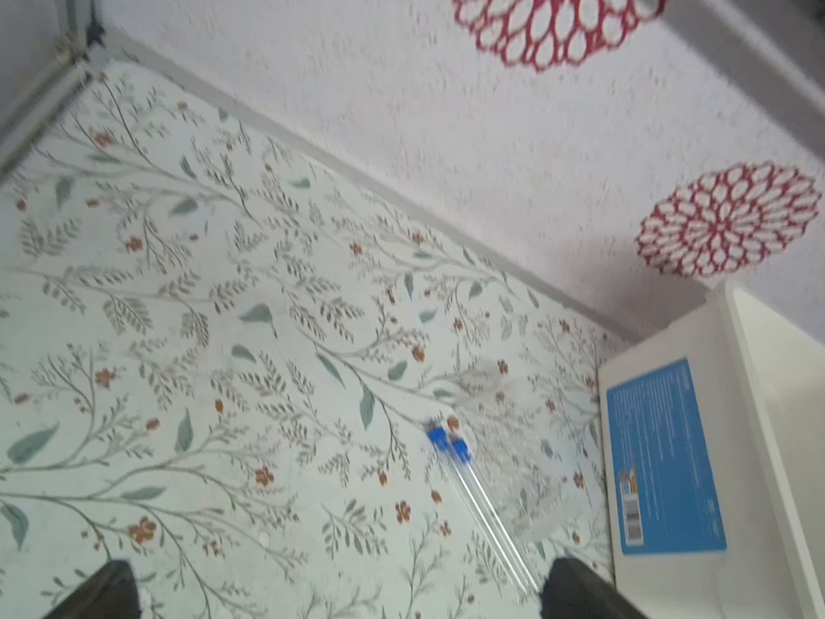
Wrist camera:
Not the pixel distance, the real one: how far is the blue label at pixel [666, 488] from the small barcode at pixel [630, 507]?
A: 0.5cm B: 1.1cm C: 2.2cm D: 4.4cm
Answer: D
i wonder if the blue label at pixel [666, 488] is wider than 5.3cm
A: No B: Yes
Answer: B
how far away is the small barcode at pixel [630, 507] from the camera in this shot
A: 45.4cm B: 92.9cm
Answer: A
